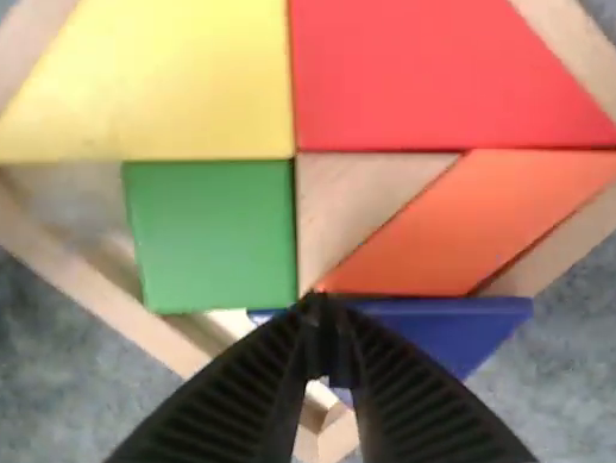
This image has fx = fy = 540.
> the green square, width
Roughly 3.6 centimetres.
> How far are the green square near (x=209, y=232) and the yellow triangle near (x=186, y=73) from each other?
Roughly 3.4 centimetres.
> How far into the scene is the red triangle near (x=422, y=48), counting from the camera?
Roughly 10.5 centimetres.
